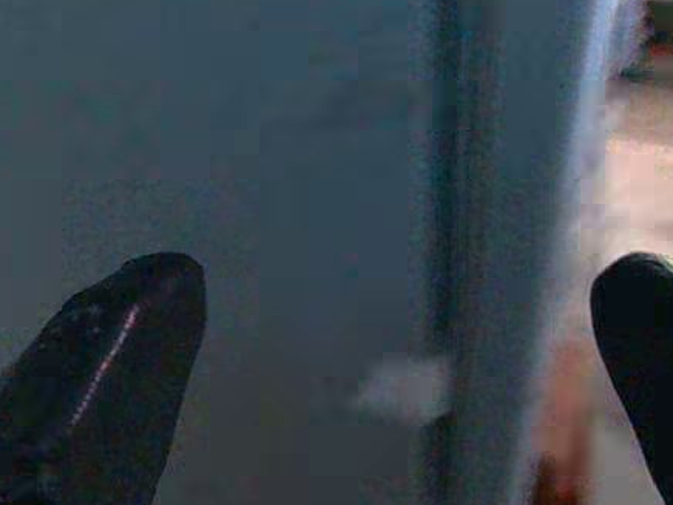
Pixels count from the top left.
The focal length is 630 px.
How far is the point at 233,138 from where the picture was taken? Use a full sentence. The camera sees the point at 233,138 at a depth of 9.5 inches.
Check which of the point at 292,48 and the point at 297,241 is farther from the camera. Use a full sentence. Between the point at 292,48 and the point at 297,241, the more distant from the lens is the point at 297,241.
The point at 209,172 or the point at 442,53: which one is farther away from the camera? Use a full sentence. Out of the point at 209,172 and the point at 442,53, the one further from the camera is the point at 209,172.
